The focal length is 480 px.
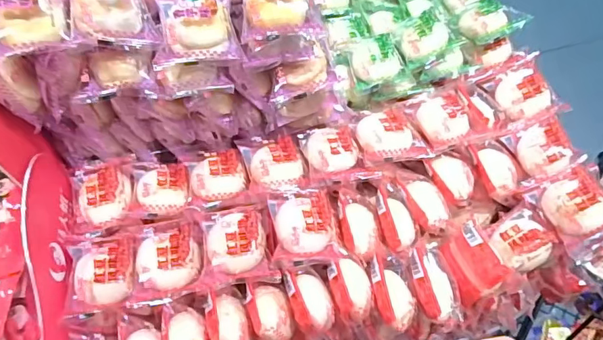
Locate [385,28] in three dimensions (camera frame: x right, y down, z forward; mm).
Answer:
(112, -188, 636)

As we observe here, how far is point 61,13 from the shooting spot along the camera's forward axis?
39.6 centimetres

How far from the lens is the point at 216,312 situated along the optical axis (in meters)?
0.45

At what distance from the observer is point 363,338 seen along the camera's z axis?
1.537 ft

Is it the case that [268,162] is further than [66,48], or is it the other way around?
[268,162]

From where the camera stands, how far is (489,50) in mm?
596

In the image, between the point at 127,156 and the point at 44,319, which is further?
the point at 127,156

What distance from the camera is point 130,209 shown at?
48.9 cm

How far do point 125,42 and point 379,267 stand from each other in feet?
1.01

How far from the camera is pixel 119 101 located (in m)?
0.45

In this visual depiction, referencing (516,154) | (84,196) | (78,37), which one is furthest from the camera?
(516,154)

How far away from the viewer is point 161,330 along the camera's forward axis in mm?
445

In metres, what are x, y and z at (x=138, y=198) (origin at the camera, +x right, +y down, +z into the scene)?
(-0.170, 0.030, 0.497)

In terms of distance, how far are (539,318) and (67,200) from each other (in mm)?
893

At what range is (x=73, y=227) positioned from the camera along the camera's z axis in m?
0.50

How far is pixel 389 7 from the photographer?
25.76 inches

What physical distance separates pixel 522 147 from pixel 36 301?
0.51 m

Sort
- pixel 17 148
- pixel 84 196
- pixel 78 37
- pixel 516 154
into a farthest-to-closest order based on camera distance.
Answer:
pixel 516 154 > pixel 84 196 > pixel 17 148 > pixel 78 37

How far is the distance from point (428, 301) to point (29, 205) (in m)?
0.37

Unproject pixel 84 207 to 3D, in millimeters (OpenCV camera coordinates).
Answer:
(-223, 39, 489)

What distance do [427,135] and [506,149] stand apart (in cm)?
9.5

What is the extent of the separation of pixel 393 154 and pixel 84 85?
30.9 cm

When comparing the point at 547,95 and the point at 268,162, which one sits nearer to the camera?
the point at 268,162
